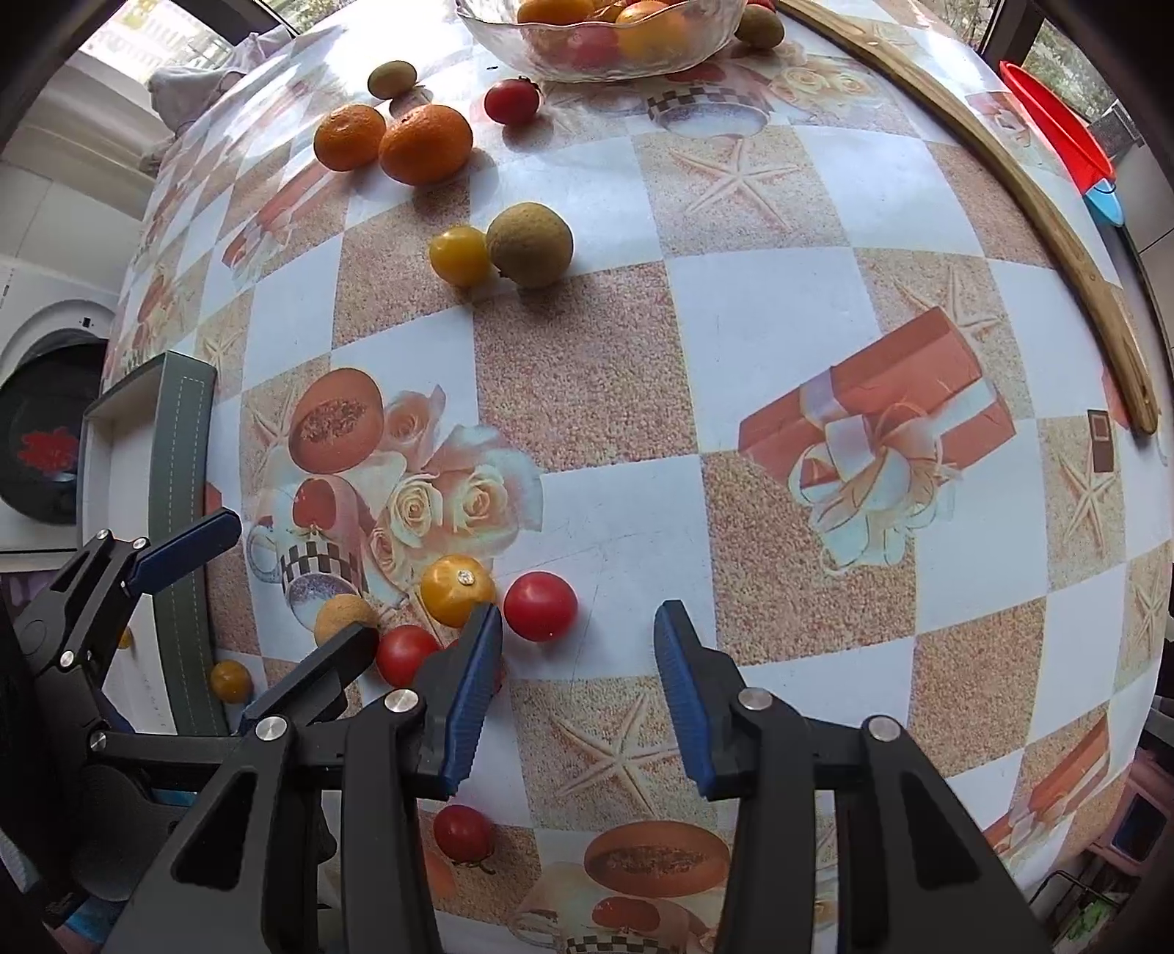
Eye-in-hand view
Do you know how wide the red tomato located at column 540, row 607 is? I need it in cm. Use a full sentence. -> The real-world width of the red tomato located at column 540, row 607 is close to 2.0 centimeters.
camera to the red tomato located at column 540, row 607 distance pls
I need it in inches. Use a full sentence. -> Along the camera's viewing axis, the red tomato located at column 540, row 607 is 4.7 inches out.
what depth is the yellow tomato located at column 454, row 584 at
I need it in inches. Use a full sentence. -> From where the picture was taken, the yellow tomato located at column 454, row 584 is about 4.9 inches away.
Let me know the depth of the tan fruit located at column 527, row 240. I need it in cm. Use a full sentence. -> The tan fruit located at column 527, row 240 is at a depth of 11.6 centimeters.
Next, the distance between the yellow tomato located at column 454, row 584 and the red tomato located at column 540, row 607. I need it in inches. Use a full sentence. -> Between the yellow tomato located at column 454, row 584 and the red tomato located at column 540, row 607, the distance is 1.0 inches.
